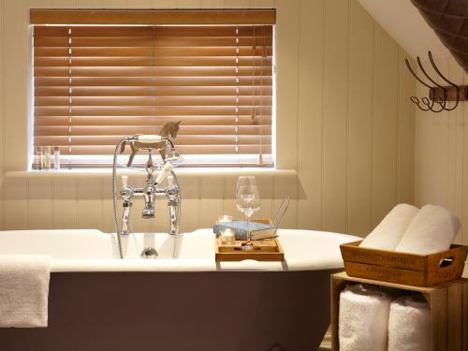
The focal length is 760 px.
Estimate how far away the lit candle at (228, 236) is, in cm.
302.3
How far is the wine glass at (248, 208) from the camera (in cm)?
298.2
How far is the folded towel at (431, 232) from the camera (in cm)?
240.6
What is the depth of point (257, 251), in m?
2.893
